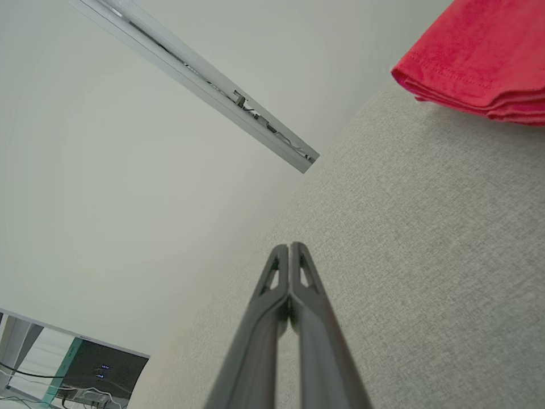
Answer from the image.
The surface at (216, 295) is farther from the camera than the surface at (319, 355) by 40.0 centimeters.
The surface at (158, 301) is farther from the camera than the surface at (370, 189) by 68.8 centimeters.
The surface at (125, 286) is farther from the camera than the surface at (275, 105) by 26.7 centimeters.
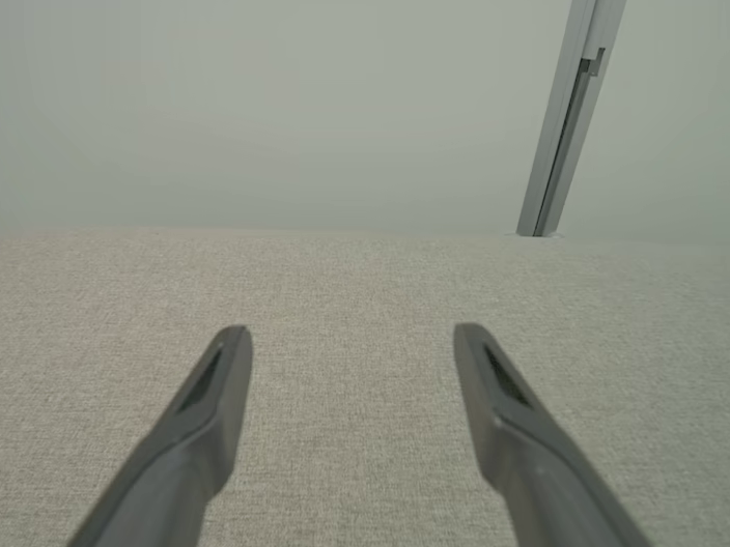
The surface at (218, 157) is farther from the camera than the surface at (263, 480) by 45.6 centimeters.
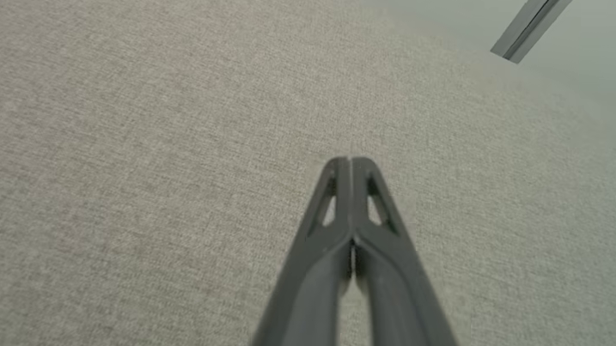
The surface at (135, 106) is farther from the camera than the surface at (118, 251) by 4.0 centimeters.
